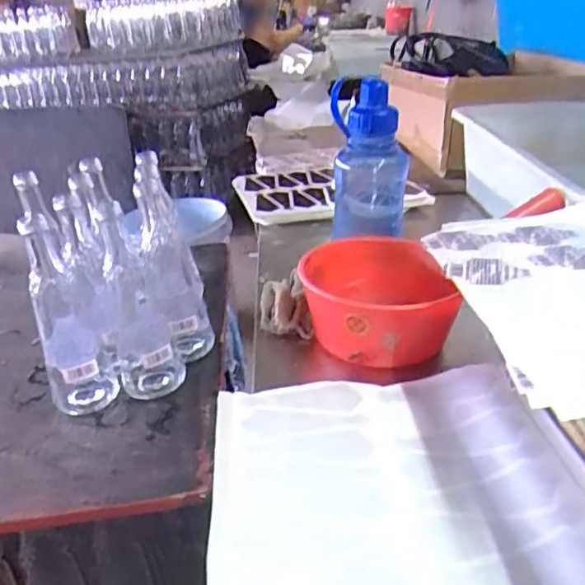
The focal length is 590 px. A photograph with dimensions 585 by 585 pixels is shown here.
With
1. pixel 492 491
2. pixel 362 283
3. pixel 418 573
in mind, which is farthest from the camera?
pixel 362 283

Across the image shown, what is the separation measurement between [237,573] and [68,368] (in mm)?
310

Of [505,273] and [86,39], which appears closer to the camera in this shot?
[505,273]

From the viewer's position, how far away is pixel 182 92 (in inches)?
89.82

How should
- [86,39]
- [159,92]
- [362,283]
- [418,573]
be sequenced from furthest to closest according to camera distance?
[86,39], [159,92], [362,283], [418,573]

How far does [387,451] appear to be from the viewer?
47.9 cm

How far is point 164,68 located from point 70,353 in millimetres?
1919

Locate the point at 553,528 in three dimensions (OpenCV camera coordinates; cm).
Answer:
(17.5, 15.9, 40.0)

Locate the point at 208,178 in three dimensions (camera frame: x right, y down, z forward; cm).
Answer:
(-34.7, -47.3, 246.5)

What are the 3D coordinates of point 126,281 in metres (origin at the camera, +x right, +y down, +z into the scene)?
(-0.177, -0.012, 0.633)

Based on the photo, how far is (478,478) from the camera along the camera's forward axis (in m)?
0.45

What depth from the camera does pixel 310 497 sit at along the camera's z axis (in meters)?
0.44

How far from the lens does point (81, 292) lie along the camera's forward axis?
2.073 feet

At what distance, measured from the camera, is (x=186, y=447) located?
0.57 meters

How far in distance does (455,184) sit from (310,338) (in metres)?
0.68

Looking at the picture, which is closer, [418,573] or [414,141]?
[418,573]

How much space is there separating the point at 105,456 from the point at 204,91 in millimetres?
1919

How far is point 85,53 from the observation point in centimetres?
262.4

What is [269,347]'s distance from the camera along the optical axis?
0.66 metres

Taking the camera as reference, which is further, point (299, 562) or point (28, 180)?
point (28, 180)

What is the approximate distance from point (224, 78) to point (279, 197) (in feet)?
5.37

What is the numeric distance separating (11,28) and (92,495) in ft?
8.30

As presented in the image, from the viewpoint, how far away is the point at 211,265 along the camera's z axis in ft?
3.23
